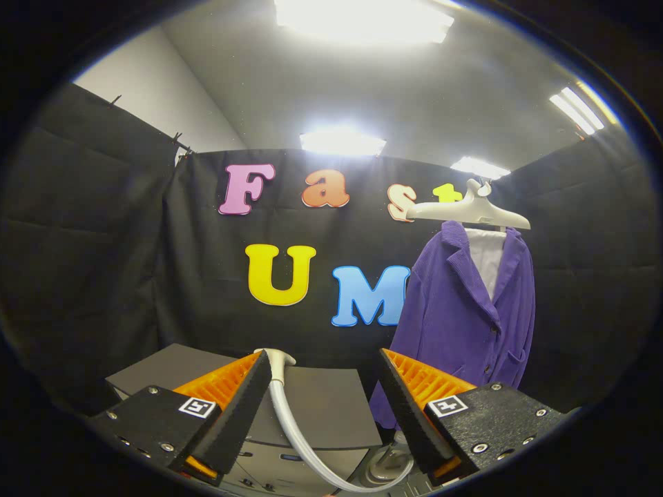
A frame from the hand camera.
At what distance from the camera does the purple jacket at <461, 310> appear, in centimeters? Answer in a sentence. Along the camera's viewing axis, the purple jacket at <461, 310> is 40.6 cm out.
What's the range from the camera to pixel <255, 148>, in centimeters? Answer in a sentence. The distance between the lens and pixel <255, 148> is 273.6 cm.
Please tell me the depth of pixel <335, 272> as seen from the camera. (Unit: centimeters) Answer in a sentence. Pixel <335, 272> appears at a camera distance of 98.1 cm.
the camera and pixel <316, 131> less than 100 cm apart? No.
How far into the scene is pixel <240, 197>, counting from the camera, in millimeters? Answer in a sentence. The range from the camera to pixel <240, 197> is 972 mm.
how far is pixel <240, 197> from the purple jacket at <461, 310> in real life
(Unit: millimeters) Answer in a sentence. The distance from the purple jacket at <461, 310> to pixel <240, 197> is 991 mm.
